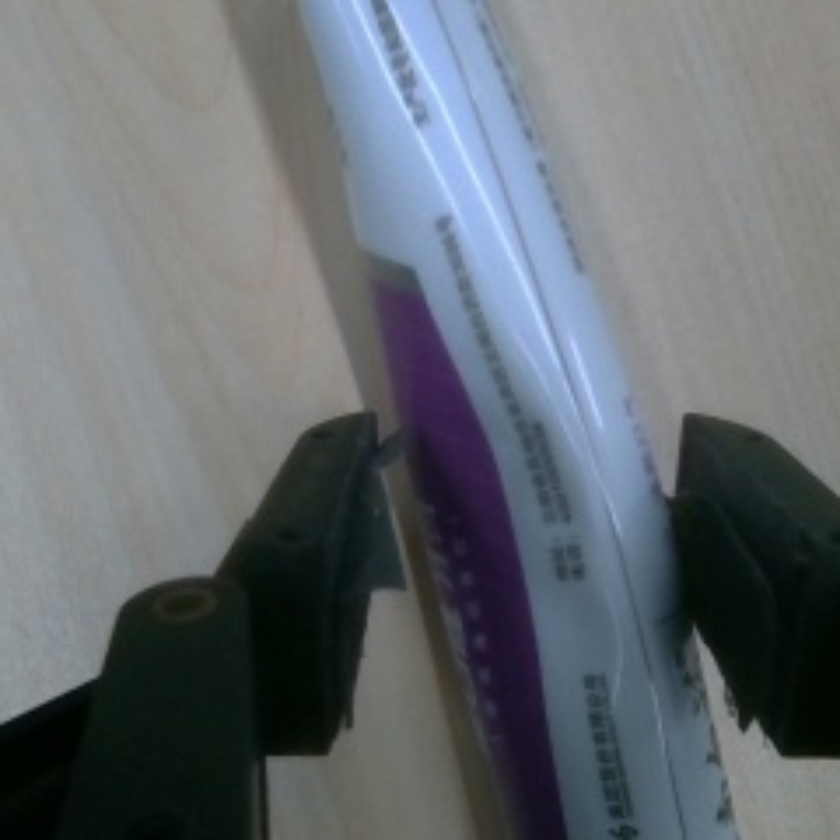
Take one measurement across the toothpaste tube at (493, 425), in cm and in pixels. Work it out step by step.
Physical size: about 2.8 cm
Edges: (416, 443), (627, 394)
Size in the image = sqrt((627 - 416)^2 + (443 - 394)^2) = 217 px
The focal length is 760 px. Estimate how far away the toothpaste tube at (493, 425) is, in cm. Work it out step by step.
Distance from the camera = focal length * physical size / size in the image = 760 * 2.8 / 217 = 9.8 cm
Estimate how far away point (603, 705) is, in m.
0.090
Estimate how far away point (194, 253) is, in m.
0.118
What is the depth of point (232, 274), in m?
0.118
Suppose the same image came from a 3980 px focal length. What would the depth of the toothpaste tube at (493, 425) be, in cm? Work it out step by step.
Distance from the camera = focal length * physical size / size in the image = 3980 * 2.8 / 217 = 51.4 cm
